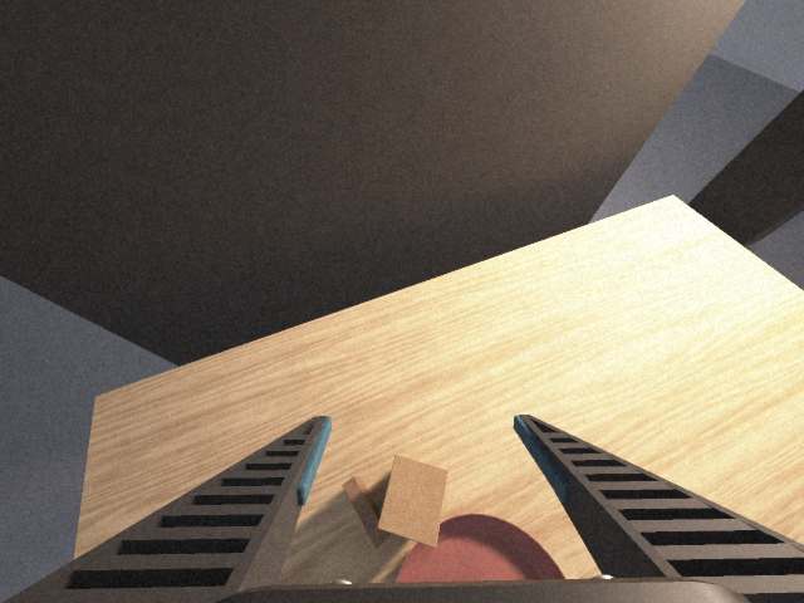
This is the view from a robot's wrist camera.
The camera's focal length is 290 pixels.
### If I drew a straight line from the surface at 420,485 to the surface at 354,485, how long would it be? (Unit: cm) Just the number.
15

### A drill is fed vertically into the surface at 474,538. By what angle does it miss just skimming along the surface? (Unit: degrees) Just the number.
87

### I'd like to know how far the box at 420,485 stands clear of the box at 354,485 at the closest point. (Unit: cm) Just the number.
1

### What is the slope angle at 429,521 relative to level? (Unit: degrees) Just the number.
0

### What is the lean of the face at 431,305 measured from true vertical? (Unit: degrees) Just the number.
90

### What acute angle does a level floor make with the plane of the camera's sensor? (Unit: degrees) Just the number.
31

